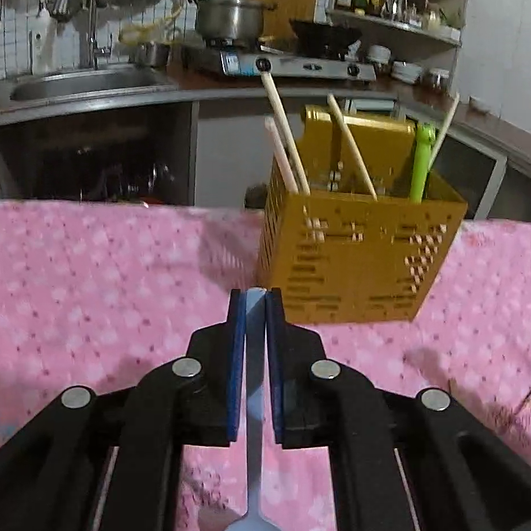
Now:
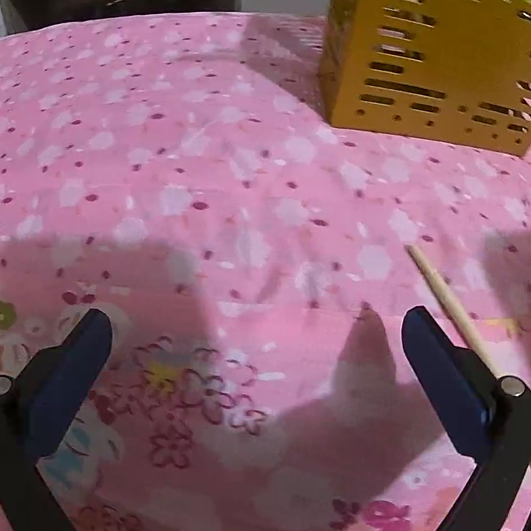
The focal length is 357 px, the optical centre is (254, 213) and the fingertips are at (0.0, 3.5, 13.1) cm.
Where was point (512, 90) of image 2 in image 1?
[393, 285]
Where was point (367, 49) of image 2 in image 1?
[284, 280]
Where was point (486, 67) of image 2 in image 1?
[371, 276]
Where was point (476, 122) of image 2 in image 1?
[368, 309]
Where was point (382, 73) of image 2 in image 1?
[295, 292]
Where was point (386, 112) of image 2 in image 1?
[300, 313]
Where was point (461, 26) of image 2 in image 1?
[349, 257]
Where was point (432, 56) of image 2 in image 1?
[330, 278]
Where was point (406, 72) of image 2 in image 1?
[312, 290]
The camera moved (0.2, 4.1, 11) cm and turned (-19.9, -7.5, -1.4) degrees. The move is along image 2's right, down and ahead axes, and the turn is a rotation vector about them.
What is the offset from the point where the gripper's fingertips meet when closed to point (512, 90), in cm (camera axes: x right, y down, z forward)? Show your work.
Match in image 1: (393, 285)
Lens distortion: too large to triangulate
Depth by eye ≈ 16.3 cm
Right of the camera ≈ 15.5 cm
Down from the camera ≈ -7.3 cm
From the fingertips = (right, down, depth) − fingertips = (15.5, -7.3, 16.3) − (0.0, 3.5, 13.1) = (15.5, -10.8, 3.2) cm
Between the fingers? no
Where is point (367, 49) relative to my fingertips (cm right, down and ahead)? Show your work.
Match in image 1: (284, 280)
Lens distortion: too large to triangulate
Depth by eye ≈ 16.1 cm
Right of the camera ≈ 5.7 cm
Down from the camera ≈ -8.3 cm
From the fingertips = (right, down, depth) − fingertips = (5.7, -8.3, 16.1) − (0.0, 3.5, 13.1) = (5.7, -11.8, 3.0) cm
Between the fingers? no
